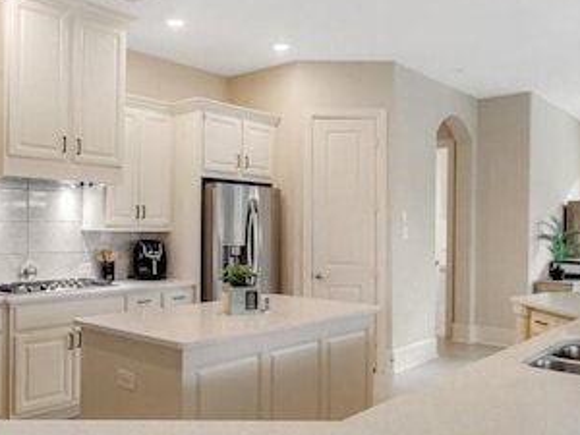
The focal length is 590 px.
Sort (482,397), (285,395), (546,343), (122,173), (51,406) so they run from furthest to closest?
(122,173) > (51,406) > (285,395) > (546,343) > (482,397)

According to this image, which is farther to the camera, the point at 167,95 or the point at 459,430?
the point at 167,95

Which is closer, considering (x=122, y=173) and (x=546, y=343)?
(x=546, y=343)

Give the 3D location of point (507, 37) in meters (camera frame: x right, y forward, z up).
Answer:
(1.68, 4.98, 1.42)

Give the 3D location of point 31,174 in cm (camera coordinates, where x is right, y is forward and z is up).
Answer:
(-165, 355, 27)

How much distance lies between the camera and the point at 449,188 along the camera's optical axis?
7.32 m

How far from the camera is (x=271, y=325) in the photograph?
8.84 ft

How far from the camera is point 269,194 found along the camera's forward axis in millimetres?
5204

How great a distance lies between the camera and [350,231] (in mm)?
5457

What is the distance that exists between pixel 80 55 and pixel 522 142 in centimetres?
499

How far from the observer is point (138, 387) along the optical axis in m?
2.43

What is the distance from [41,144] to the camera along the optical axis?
3.59 m

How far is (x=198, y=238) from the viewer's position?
4629mm

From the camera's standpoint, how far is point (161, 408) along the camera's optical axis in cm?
235

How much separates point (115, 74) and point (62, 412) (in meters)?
2.34

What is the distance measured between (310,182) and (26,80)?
2.67 m

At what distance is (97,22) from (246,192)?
177 cm

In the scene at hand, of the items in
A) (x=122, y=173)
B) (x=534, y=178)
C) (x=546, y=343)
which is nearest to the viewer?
(x=546, y=343)

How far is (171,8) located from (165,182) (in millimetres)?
1387

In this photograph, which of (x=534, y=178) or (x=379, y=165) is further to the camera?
(x=534, y=178)

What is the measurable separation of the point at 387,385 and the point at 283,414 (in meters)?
2.37

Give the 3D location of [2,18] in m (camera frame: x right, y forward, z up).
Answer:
(-1.76, 3.40, 1.22)

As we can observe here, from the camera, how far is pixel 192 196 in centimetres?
469
